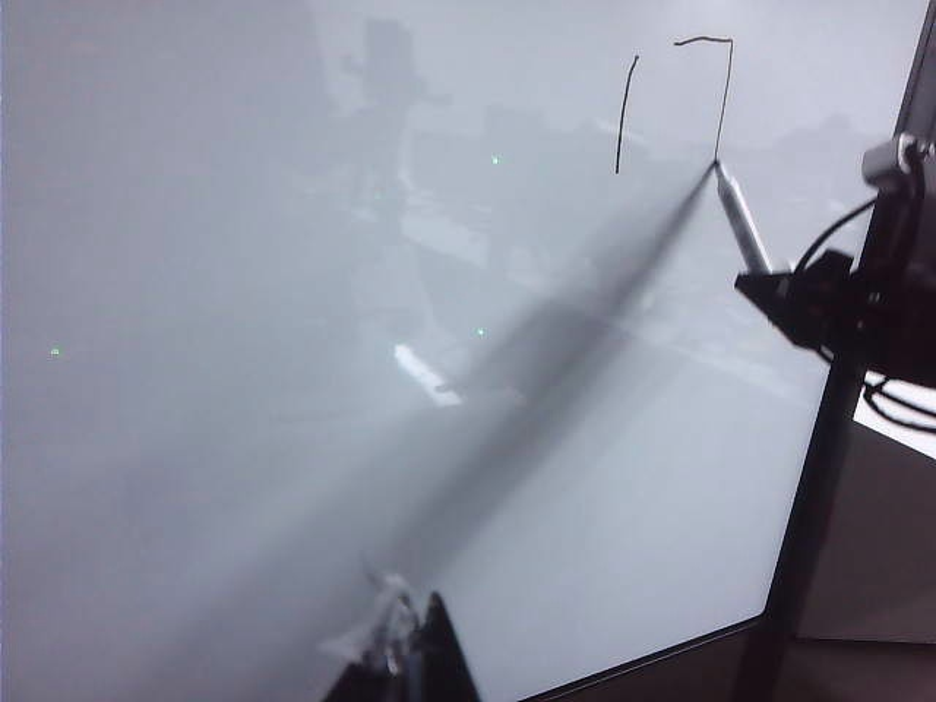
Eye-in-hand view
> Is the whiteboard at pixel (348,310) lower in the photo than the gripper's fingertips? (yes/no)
no
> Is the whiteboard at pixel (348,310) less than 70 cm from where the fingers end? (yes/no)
yes
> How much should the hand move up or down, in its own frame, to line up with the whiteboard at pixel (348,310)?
8.7 cm down
